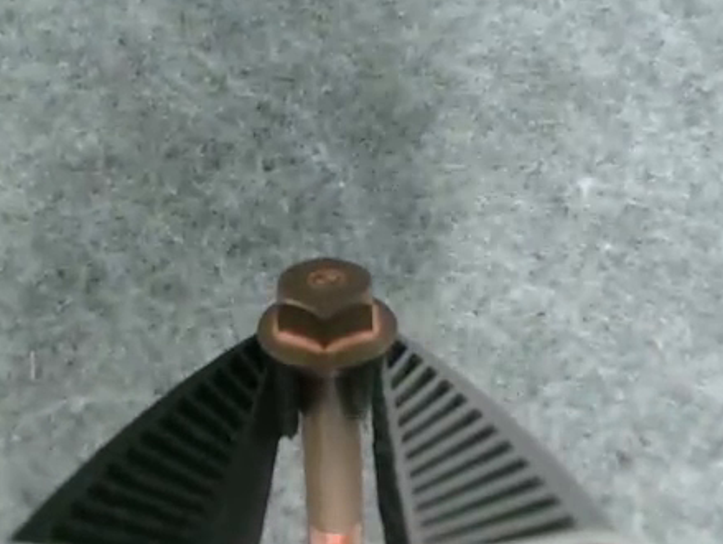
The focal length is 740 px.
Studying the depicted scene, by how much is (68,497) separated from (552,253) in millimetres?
105

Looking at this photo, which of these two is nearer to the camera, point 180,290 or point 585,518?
point 585,518

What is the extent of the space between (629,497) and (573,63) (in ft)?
0.296

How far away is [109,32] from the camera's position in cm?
15.5

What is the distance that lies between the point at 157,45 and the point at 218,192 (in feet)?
0.114

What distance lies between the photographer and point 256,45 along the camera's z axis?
157 mm

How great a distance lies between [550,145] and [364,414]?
0.075 metres

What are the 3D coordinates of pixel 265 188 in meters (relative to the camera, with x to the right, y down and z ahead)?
(-0.020, -0.017, 0.154)

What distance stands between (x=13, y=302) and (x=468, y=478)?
0.333 feet

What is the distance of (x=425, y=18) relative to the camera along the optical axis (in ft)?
0.524

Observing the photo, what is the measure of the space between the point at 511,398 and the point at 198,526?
0.082 m

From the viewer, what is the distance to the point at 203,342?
0.491ft

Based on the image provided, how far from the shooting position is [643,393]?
15.5cm

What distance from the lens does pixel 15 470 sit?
0.145m

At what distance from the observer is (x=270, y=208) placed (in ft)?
0.504

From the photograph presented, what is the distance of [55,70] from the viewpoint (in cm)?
15.4

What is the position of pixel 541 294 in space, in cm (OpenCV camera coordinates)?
(3.7, 0.5, 15.5)

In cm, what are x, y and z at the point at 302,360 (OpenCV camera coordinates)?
(-0.9, 1.3, 11.2)

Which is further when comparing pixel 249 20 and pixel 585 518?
pixel 249 20

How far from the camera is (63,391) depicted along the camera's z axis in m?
0.147

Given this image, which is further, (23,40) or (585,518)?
(23,40)
